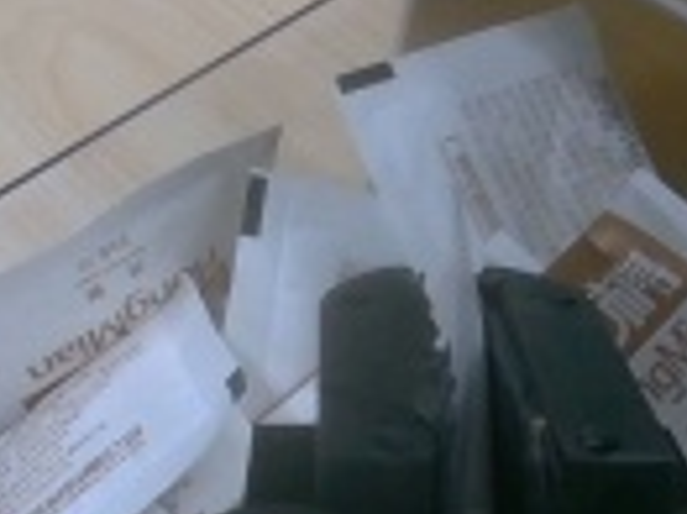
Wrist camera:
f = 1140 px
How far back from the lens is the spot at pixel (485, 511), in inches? 3.7
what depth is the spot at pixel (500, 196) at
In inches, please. 7.4
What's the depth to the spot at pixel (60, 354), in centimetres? 18.3
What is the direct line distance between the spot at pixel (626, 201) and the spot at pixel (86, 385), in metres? 0.093
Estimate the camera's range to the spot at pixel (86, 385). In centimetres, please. 18.1
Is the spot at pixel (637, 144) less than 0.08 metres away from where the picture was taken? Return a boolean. false
